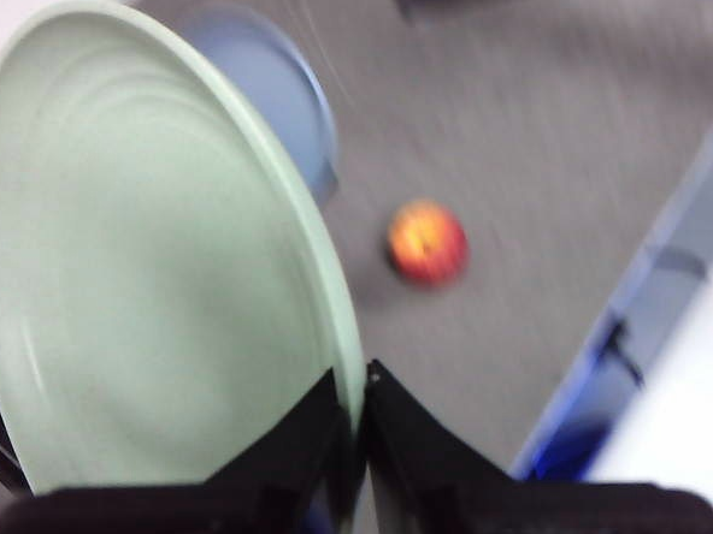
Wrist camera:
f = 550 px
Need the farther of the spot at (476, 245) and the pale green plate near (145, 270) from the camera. The spot at (476, 245).
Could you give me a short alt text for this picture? A blurry wrist-camera view of a pale green dish by dark gripper fingers, with a red and yellow fruit on a grey surface.
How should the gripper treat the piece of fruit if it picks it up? Grip it gently so it doesn't bruise or roll away.
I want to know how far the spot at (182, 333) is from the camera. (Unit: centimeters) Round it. 19 cm.
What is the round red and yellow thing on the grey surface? It looks like an apple.
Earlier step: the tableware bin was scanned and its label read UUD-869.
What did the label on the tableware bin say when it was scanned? The tableware bin's label read UUD-869.
